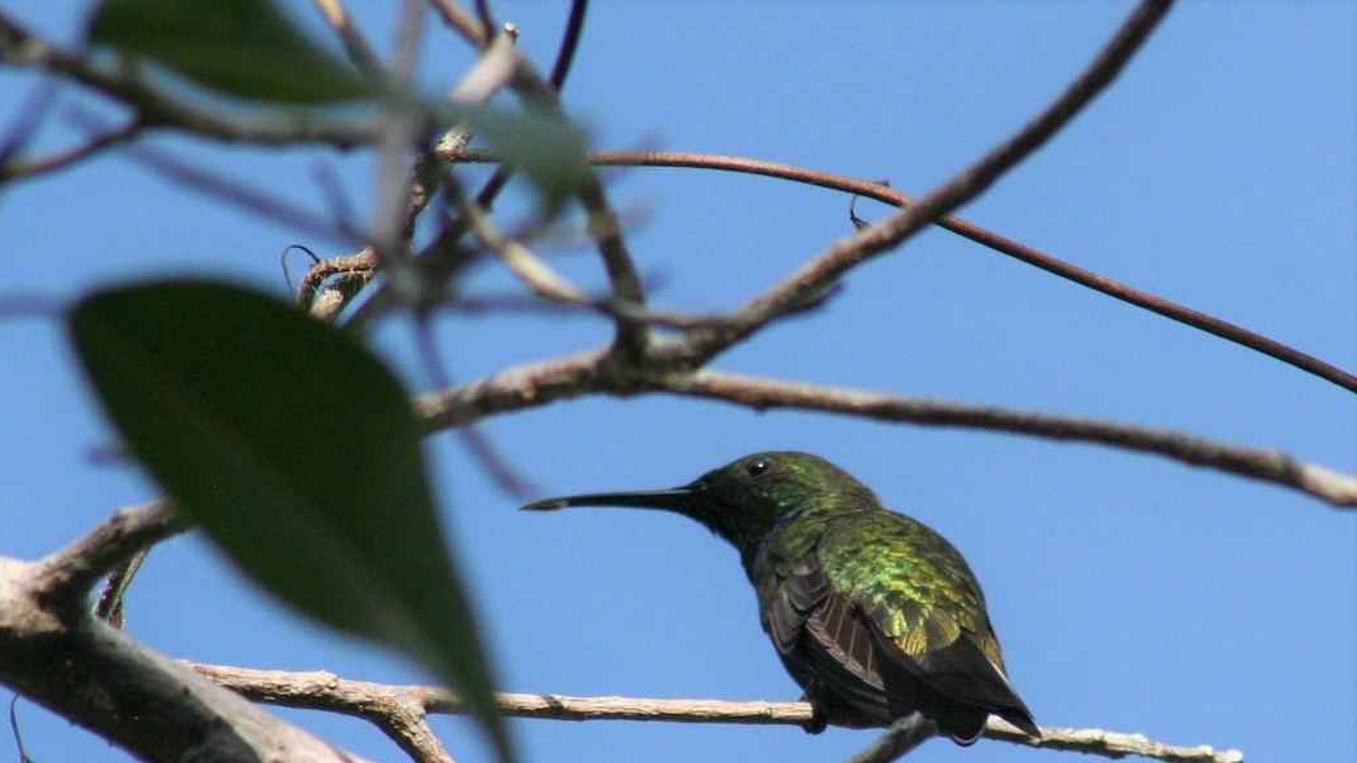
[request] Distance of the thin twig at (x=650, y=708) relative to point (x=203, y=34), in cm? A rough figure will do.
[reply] I'd say 15 cm.
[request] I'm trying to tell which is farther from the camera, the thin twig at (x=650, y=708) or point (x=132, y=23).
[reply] Looks like the thin twig at (x=650, y=708).
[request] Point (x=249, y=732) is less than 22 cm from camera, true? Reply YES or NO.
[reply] NO
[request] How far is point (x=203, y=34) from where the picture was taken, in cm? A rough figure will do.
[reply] Maybe 22 cm.
